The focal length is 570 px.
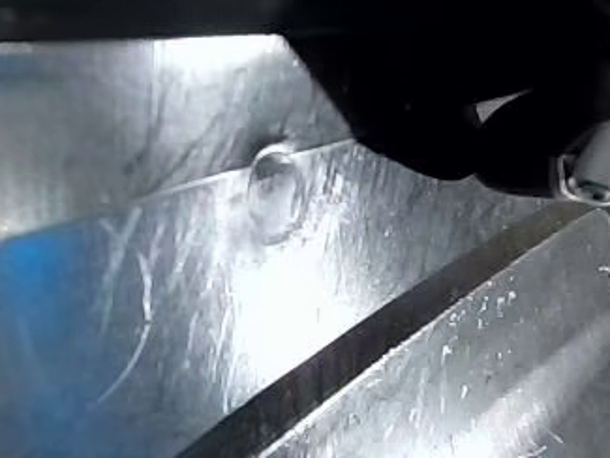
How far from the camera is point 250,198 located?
3.06 inches

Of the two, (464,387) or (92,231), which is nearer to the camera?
(92,231)

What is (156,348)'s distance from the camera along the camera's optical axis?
2.64 inches

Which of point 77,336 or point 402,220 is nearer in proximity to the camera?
point 77,336

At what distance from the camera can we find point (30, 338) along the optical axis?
58mm

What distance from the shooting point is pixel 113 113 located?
6.7 cm

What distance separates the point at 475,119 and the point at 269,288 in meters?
0.056

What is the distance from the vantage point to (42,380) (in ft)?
0.193

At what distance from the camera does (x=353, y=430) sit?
8.6 cm

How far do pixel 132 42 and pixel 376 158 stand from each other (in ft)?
0.136

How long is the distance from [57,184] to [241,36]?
3.4 centimetres

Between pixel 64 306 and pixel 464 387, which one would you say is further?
pixel 464 387

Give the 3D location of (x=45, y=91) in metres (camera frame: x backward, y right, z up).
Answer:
(-0.062, -0.028, 0.015)

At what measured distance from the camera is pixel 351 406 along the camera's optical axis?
0.283ft

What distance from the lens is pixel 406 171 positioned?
98 millimetres

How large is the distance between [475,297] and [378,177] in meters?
0.037

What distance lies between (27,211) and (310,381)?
0.044 meters

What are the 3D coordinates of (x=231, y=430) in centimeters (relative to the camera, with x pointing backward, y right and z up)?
(-7.1, -0.9, -2.6)

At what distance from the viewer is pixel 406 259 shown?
0.098 meters

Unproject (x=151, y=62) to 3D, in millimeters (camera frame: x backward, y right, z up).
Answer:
(-71, -19, 21)

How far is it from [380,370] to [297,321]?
0.020m
